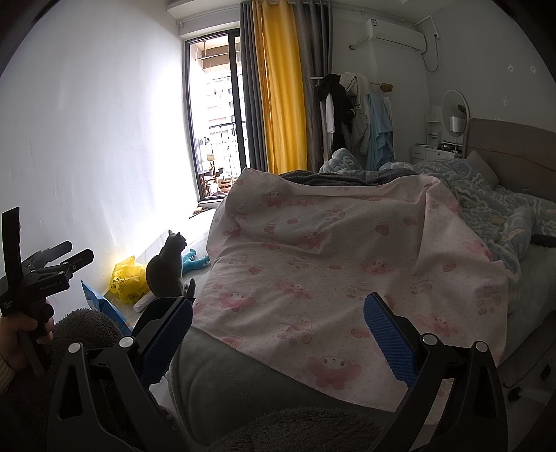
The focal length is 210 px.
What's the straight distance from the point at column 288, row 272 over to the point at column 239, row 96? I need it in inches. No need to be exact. Best guess: 95 inches.
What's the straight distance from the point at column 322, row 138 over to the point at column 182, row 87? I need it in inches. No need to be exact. Best guess: 70 inches.
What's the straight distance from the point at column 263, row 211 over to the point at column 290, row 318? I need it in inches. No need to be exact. Best guess: 14 inches.
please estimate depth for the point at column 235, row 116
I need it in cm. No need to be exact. About 218 centimeters.
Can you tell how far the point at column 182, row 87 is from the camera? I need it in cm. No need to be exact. Roughly 191 centimeters.
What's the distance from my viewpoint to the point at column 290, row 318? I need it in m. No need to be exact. 0.31 meters.
